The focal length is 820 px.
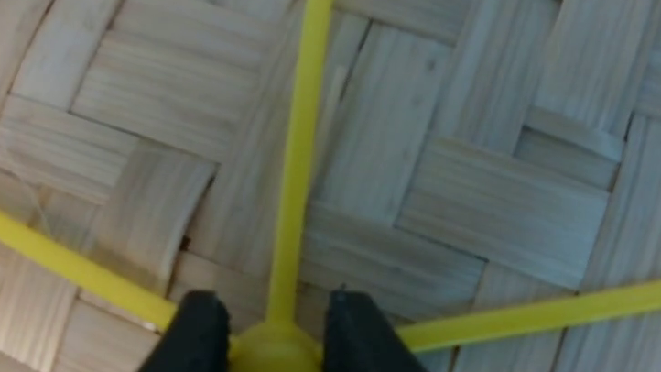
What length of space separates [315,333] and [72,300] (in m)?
0.03

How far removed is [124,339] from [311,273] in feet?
0.09

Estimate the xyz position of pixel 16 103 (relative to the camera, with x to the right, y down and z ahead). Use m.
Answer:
(-0.047, -0.012, 0.121)

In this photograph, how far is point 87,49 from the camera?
0.398 feet

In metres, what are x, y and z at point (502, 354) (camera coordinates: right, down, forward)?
(0.023, 0.023, 0.115)

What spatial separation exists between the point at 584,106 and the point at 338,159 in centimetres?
3.6

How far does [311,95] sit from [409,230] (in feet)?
0.08

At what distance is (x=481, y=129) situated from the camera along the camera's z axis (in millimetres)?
117

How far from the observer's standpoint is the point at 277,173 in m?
0.12

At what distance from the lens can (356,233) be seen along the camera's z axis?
0.378 feet

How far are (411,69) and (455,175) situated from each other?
0.02m

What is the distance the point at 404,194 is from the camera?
11.6 centimetres

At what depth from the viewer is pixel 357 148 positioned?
0.12 m

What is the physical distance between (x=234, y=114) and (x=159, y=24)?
0.061ft

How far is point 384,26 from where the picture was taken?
119mm

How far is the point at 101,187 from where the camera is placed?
0.382 ft

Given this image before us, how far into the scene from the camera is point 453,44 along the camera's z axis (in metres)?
0.12

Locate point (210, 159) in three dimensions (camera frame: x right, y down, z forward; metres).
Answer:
(-0.017, -0.004, 0.116)
